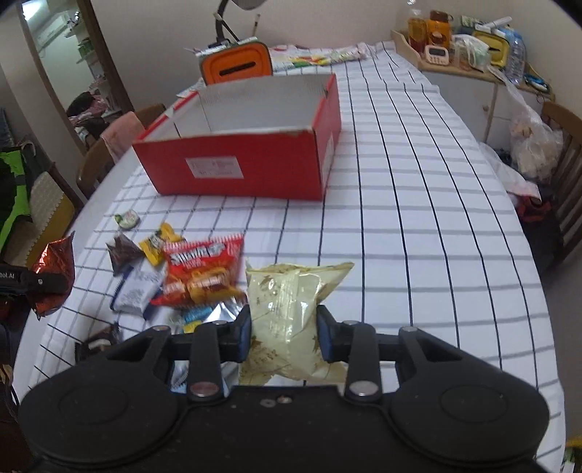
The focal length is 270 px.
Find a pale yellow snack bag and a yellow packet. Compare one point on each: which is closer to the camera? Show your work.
Pale yellow snack bag: at (291, 309), depth ≈ 12.8 cm
Yellow packet: at (158, 241), depth ≈ 32.2 cm
Compare the depths: 12.8 < 32.2
Closer: pale yellow snack bag
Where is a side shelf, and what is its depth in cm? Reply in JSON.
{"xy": [456, 70], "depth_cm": 58.4}
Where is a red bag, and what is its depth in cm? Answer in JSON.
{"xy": [202, 271], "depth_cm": 26.3}
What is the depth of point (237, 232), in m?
0.336
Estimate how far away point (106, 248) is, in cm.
37.0
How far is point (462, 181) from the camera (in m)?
0.324
